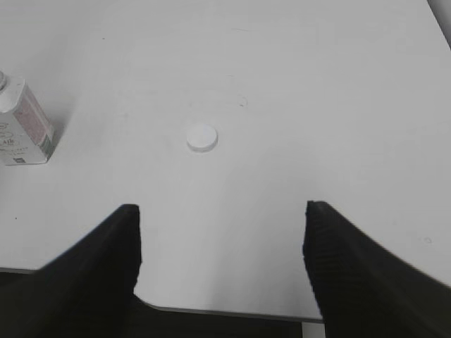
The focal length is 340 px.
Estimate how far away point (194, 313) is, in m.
0.32
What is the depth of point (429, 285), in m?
0.07
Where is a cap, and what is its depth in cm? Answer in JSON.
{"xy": [201, 137], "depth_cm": 43.3}
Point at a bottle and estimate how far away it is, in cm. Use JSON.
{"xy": [21, 124], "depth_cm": 36.2}
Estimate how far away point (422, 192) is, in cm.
39.1
